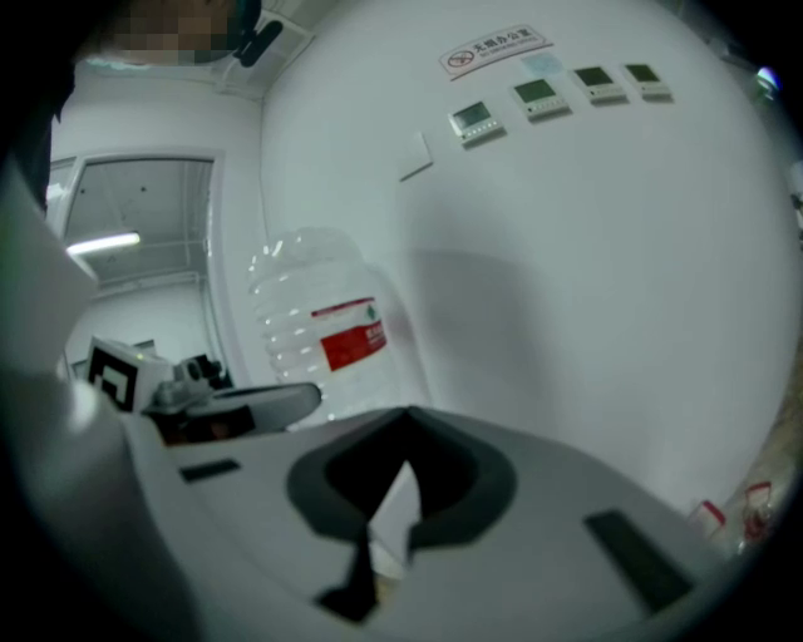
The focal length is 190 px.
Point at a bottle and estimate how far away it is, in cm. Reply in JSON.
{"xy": [316, 311], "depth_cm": 27.2}
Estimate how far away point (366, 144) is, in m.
0.393
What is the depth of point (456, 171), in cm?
30.1
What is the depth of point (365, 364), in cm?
33.0
